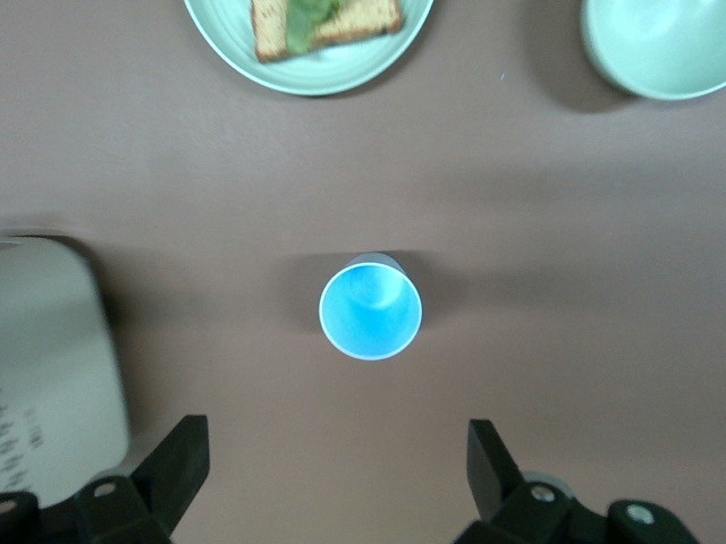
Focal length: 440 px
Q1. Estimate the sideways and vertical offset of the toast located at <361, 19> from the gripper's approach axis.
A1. Right 6 mm and up 242 mm.

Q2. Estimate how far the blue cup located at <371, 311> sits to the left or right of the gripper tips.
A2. Right 14 mm.

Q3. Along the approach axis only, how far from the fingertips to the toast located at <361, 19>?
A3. 188 mm.

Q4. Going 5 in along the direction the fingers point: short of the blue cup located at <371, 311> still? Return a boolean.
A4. True

